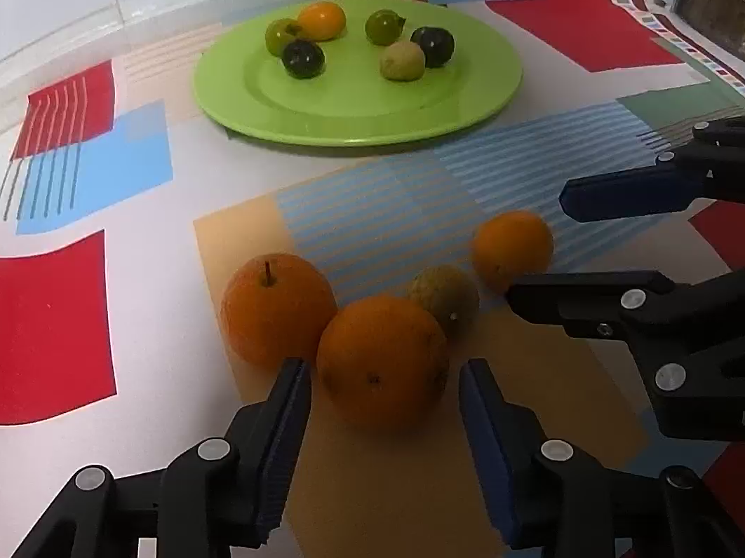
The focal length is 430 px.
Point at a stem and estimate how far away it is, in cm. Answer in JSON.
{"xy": [269, 275], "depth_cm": 13.3}
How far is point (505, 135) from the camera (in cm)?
23.6
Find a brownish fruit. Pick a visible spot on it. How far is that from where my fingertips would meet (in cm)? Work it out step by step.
Where the fingertips would meet: at (383, 371), depth ≈ 13.1 cm
Brownish fruit: at (444, 299), depth ≈ 14.3 cm
Ahead = object depth − fingertip depth = 14.3 − 13.1 = 1.2 cm
Right of the fingertips ≈ 2.0 cm
Down from the fingertips ≈ -2.1 cm
Distance = √(ahead² + right² + down²) = √(1.2² + 2.0² + (-2.1)²) = 3.1 cm
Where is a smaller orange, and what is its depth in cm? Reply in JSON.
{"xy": [512, 240], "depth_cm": 15.5}
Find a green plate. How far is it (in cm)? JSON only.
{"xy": [459, 107], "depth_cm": 22.8}
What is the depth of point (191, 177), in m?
0.214
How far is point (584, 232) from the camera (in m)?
0.192
